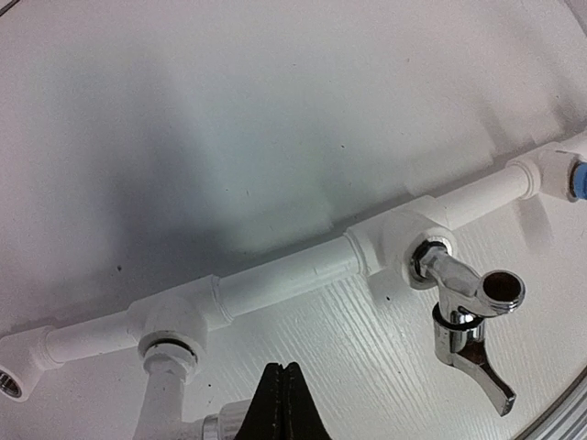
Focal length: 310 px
Which one is closer up, the surface at [193, 247] or the white faucet at pixel [163, 399]? Answer in a sentence.
Of the surface at [193, 247] and the white faucet at pixel [163, 399], the one in front from the camera's view is the white faucet at pixel [163, 399].
The surface at [42, 267] is how far from the camera? Answer in a sentence.
The camera's distance to the surface at [42, 267] comes out to 201 millimeters.
Estimate the distance between the camera and the surface at [323, 388]. Answer in a sentence.
Measured from the camera, the surface at [323, 388] is 199 millimeters away.
I need to know if the surface at [371, 308] is closer than 500 millimeters to the camera.
yes
